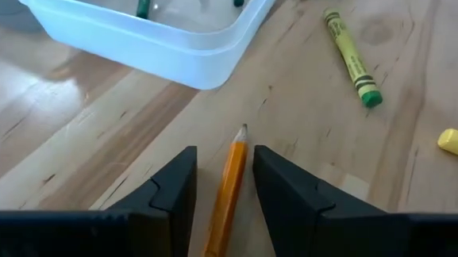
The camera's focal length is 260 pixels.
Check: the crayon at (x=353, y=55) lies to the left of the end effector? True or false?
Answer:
false
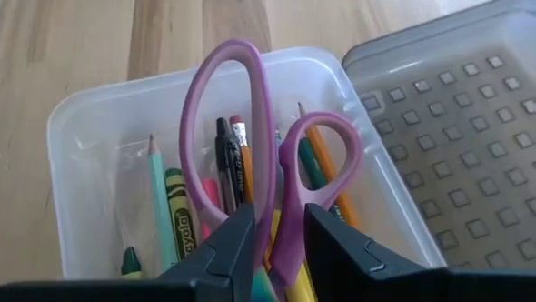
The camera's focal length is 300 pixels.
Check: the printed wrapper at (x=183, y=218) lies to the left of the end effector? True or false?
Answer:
true
